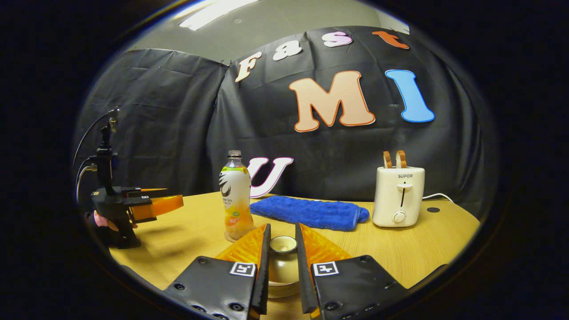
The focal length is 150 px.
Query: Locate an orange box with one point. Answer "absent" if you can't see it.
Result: absent
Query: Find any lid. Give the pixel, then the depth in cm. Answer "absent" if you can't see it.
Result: x=283, y=244, 11.3 cm
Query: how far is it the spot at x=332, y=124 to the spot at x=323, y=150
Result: approx. 14.5 cm
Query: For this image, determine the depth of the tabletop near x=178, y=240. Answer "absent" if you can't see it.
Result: approx. 22.0 cm
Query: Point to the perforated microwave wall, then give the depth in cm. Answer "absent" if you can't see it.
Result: absent
